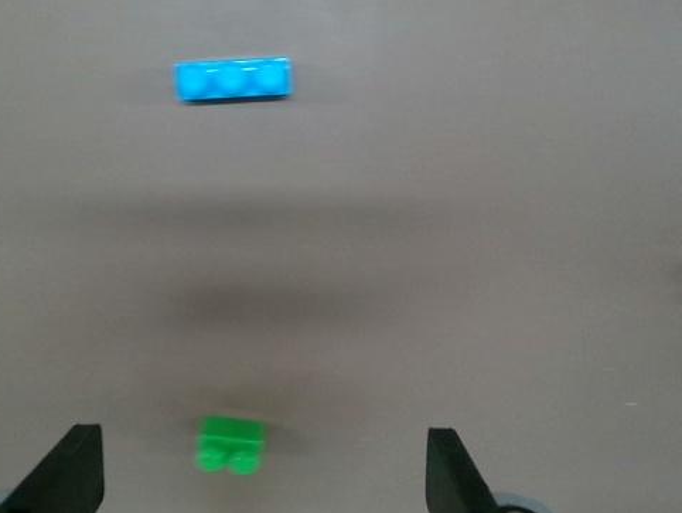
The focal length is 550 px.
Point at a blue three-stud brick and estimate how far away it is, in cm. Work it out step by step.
Position in the image: (258, 77)
Edges: (176, 82), (290, 76)
Apparent size = √((290 − 176)² + (82 − 76)²) = 114 px
Actual size ≈ 9.6 cm
Depth = focal length × actual size ÷ apparent size = 550 × 9.6 ÷ 114 = 46.3 cm
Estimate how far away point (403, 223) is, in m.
0.55
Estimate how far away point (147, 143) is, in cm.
51.3
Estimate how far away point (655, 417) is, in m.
0.62
